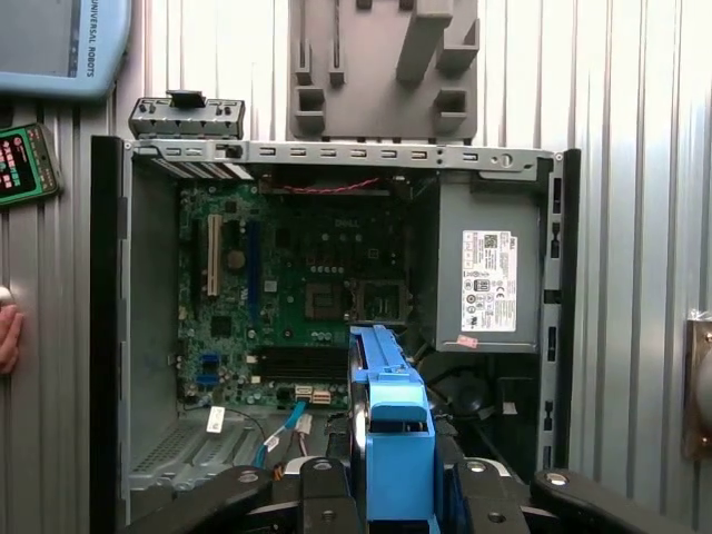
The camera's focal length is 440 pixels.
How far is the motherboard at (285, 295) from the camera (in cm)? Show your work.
Actual size ≈ 24.4 cm
Edge pixels: (179, 293), (407, 298)
Size in pixels = √((407 − 179)² + (298 − 293)²) = 228 px
Distance = focal length × actual size ÷ size in pixels = 440 × 24.4 ÷ 228 = 47.1 cm
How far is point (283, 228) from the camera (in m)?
0.47
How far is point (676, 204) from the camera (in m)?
0.50
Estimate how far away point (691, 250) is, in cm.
49.9
